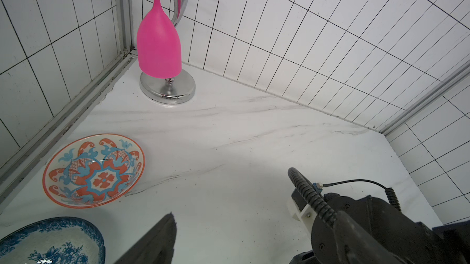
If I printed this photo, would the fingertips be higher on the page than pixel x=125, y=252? Yes
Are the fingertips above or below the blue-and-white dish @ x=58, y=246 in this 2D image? Above
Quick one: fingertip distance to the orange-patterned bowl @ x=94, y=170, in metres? Approx. 0.345 m
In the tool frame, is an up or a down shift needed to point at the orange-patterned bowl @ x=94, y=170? Down
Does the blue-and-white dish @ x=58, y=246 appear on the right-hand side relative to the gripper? No
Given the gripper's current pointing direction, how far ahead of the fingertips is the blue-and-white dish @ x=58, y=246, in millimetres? Approx. 77 mm
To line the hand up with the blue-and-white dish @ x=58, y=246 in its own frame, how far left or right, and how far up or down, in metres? Left by 0.253 m / down by 0.158 m
